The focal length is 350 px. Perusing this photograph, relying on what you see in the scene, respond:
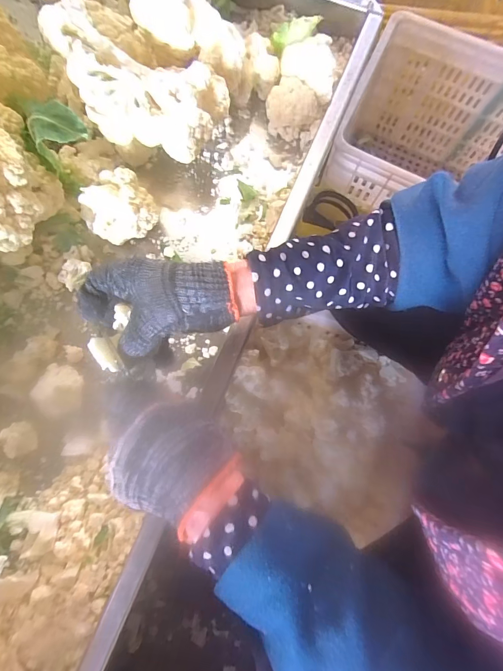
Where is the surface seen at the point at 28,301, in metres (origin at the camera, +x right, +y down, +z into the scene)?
(-0.274, -0.042, 0.435)

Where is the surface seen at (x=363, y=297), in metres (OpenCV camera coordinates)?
(0.105, -0.036, 0.331)

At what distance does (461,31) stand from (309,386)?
2.631ft

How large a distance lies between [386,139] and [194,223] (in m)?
0.774

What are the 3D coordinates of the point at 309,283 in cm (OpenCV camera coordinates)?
(5.0, -4.5, 30.6)

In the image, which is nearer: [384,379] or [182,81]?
[182,81]

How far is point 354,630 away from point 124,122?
1.663 ft

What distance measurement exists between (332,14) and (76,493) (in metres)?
0.722

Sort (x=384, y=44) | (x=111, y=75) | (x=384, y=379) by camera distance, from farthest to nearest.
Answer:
(x=384, y=44) > (x=384, y=379) > (x=111, y=75)

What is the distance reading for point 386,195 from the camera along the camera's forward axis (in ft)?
2.268

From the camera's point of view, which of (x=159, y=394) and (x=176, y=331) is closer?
(x=176, y=331)

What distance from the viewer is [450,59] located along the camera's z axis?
0.755 meters

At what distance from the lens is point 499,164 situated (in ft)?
0.862

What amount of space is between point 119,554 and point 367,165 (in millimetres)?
691

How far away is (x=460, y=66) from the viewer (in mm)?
761

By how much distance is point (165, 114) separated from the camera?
0.405 m

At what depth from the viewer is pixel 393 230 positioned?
0.311 metres

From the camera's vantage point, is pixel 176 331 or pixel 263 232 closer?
pixel 176 331

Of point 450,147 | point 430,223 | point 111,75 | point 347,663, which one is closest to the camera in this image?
point 347,663

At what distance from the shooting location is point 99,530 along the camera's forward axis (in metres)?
0.355

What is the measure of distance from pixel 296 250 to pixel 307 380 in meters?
0.287

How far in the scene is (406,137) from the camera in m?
0.983

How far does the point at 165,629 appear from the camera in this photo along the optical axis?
0.706 meters
